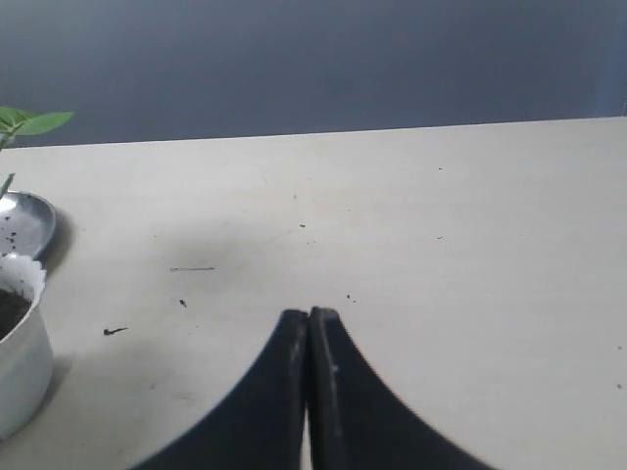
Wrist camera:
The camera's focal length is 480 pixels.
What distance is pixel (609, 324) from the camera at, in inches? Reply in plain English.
Pixel (609, 324) is at a depth of 14 in.
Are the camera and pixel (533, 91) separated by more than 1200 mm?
no
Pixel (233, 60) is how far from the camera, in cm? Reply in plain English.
In this image, the depth of pixel (233, 60) is roughly 90 cm.
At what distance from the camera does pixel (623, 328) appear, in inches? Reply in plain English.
The camera sees pixel (623, 328) at a depth of 14 in.
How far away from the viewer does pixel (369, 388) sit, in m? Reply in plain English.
In camera coordinates, pixel (369, 388) has a depth of 0.08 m.
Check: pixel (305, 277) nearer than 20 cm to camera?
no
